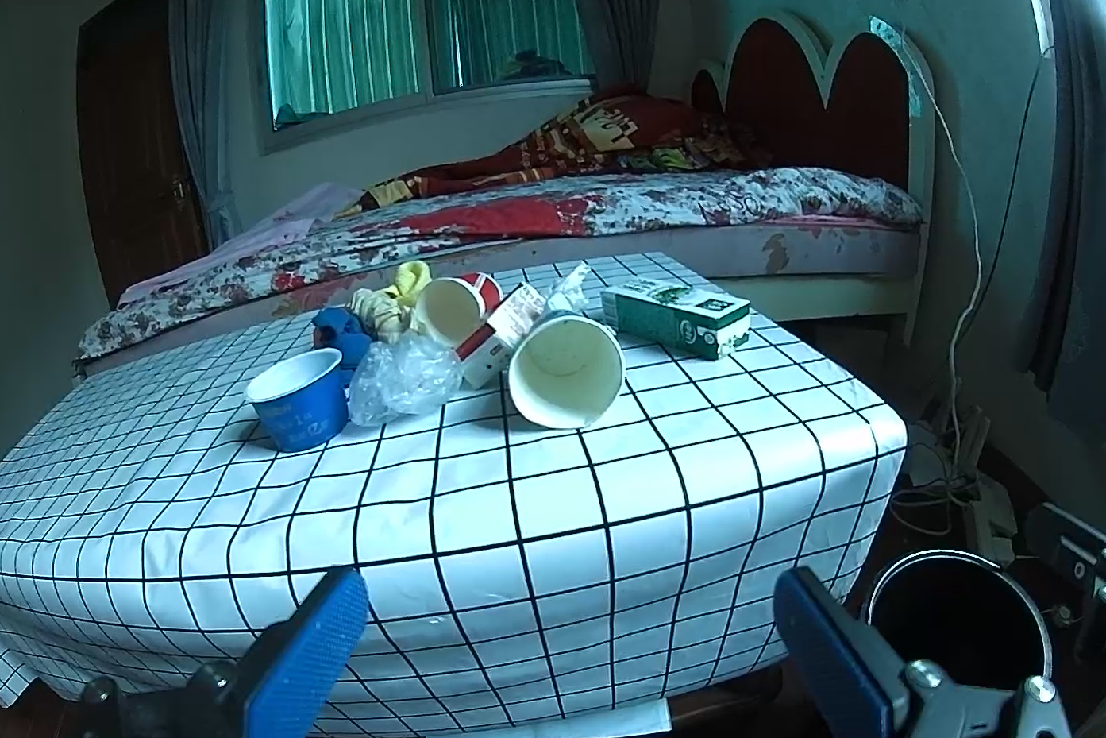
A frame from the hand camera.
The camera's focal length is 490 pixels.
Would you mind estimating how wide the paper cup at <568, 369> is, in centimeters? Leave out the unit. 7.0
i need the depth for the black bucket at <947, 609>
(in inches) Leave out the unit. 15.9
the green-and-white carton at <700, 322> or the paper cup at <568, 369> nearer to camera paper cup
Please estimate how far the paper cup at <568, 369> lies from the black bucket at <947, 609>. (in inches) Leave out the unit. 20.1
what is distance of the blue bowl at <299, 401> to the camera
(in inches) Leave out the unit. 11.9
